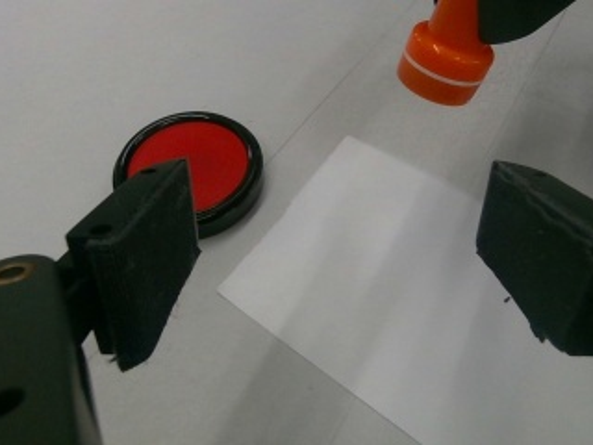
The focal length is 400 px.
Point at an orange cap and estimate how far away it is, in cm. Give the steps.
Pixel: (445, 60)
Edges: (413, 30), (487, 67)
Apparent size = sqrt((487 - 413)^2 + (67 - 30)^2) = 83 px
Physical size ≈ 2.4 cm
Depth = focal length * physical size / apparent size = 400 * 2.4 / 83 = 11.6 cm
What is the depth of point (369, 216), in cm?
18.8
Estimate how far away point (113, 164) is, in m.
0.203
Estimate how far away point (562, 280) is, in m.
0.067
